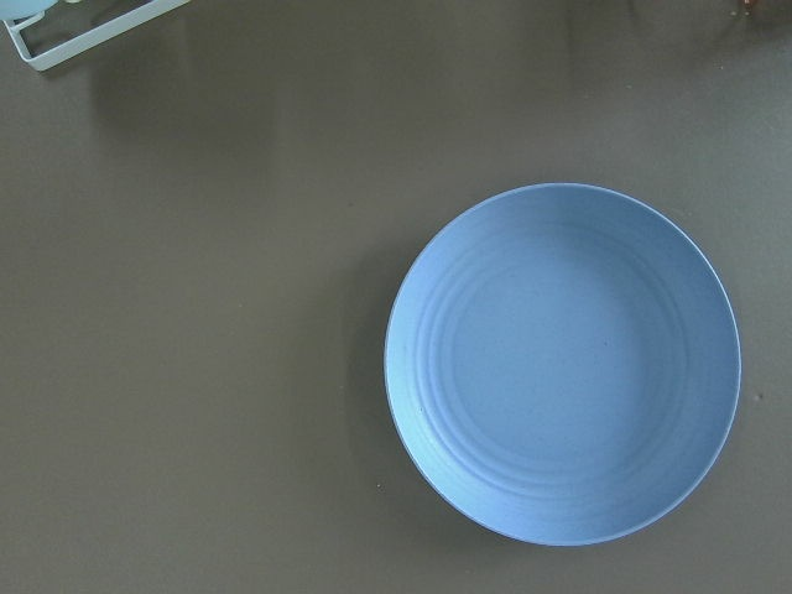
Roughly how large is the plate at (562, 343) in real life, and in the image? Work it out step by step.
Actual size ~ 22.9 cm
Opposite edges: (562, 183), (562, 545)
Size in pixels = 545 - 183 = 362 px
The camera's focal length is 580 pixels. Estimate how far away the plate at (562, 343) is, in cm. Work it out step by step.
Depth = focal length * actual size / size in pixels = 580 * 22.9 / 362 = 36.7 cm
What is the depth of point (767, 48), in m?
0.405
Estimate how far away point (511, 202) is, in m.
0.369
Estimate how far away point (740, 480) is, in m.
0.390
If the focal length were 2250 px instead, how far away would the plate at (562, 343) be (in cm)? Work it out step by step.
Depth = focal length * actual size / size in pixels = 2250 * 22.9 / 362 = 142.3 cm
